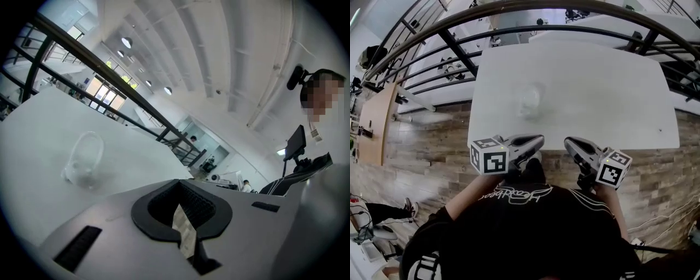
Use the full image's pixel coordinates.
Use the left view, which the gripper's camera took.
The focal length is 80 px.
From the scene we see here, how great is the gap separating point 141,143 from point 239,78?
3.793 m

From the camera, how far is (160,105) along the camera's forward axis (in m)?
6.685

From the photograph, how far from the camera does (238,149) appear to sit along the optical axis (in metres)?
3.429

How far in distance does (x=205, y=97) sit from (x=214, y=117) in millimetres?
1626

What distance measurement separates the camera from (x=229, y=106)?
3743 mm

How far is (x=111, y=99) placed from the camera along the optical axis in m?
5.640

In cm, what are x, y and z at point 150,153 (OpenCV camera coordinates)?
(-21.1, 10.7, 63.0)

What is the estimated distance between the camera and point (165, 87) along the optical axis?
172.52 inches

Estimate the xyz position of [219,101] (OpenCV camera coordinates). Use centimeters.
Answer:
(259.5, -230.9, 436.5)

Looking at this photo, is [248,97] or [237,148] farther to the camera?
[237,148]

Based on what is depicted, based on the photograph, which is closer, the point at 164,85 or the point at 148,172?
the point at 148,172

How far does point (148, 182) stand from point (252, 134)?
494.0 centimetres

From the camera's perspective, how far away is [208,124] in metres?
4.459

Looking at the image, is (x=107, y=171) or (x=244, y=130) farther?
(x=244, y=130)

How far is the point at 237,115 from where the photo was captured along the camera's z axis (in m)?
3.878

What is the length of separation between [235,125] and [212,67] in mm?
3047

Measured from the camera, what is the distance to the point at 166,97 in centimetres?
642.4
